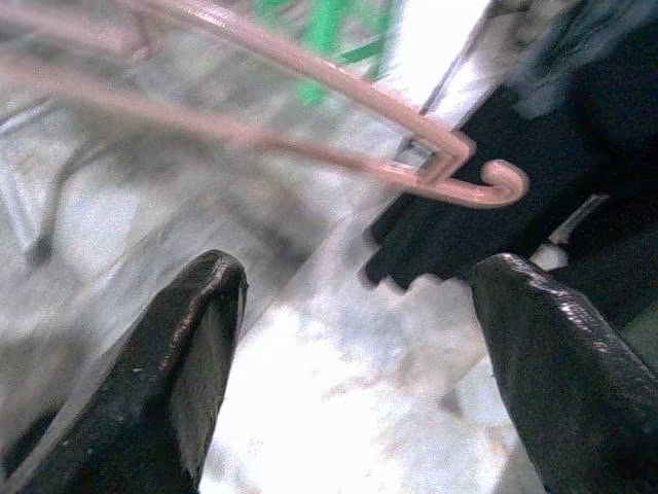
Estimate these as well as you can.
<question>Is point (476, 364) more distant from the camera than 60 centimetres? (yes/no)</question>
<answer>Yes.</answer>
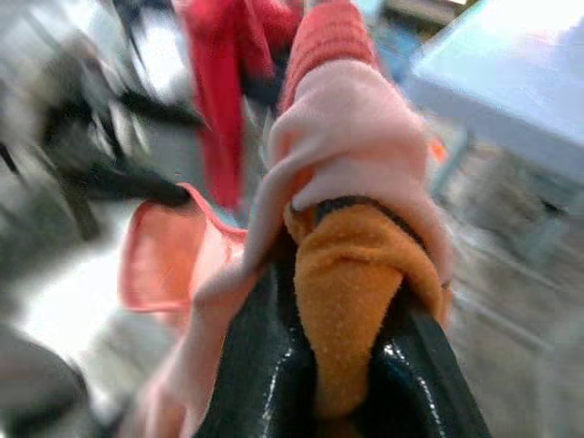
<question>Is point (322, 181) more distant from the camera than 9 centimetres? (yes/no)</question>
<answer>No.</answer>
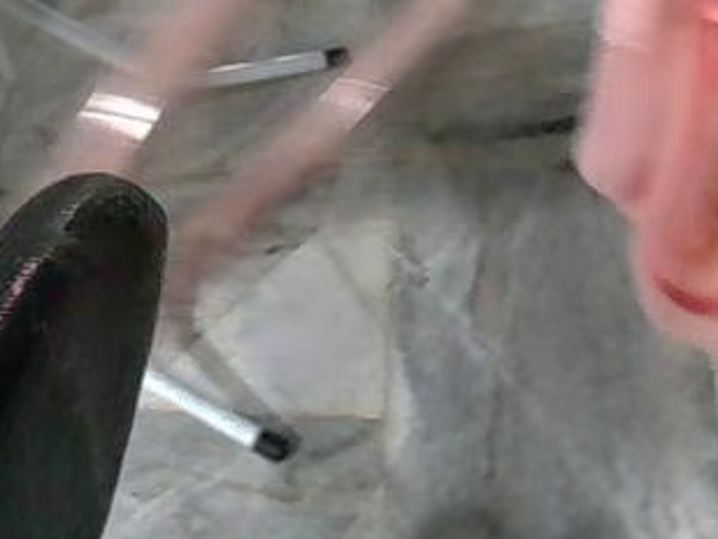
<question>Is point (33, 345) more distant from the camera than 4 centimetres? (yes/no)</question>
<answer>Yes.</answer>
